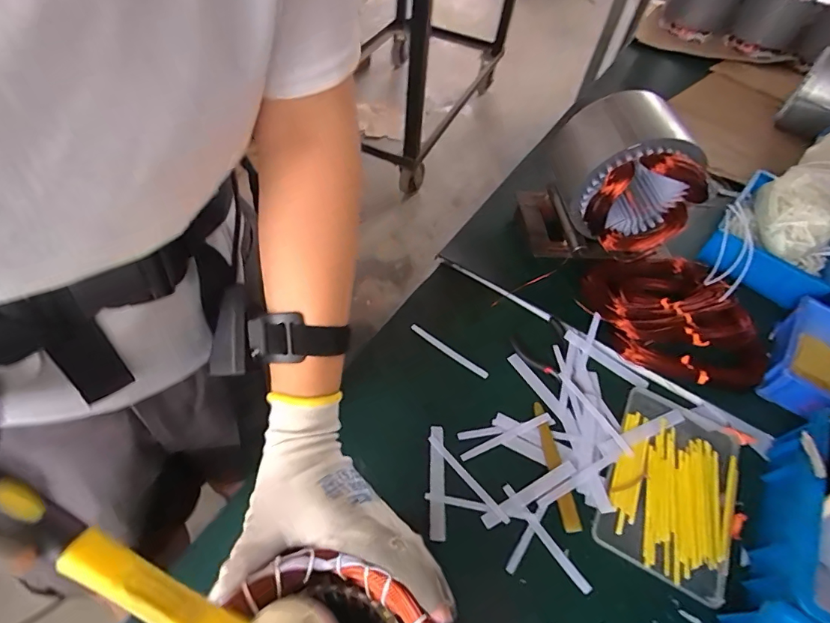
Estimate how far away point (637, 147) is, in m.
0.509
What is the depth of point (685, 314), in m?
0.540
